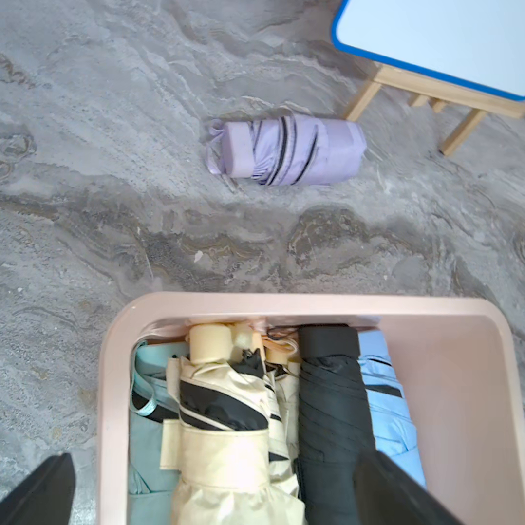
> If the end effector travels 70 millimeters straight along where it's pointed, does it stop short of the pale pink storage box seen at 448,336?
Yes
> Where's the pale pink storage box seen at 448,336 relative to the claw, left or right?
right
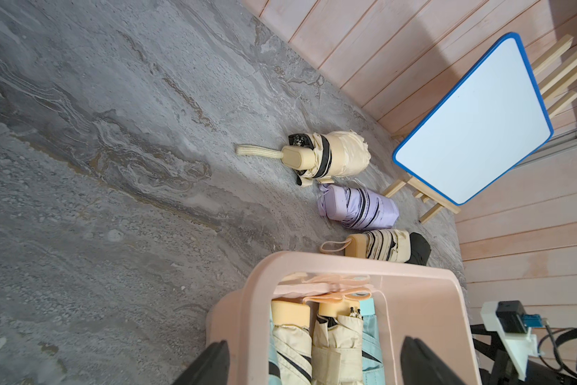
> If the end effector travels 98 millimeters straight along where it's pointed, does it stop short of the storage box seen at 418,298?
Yes
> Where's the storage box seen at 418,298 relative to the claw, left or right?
right
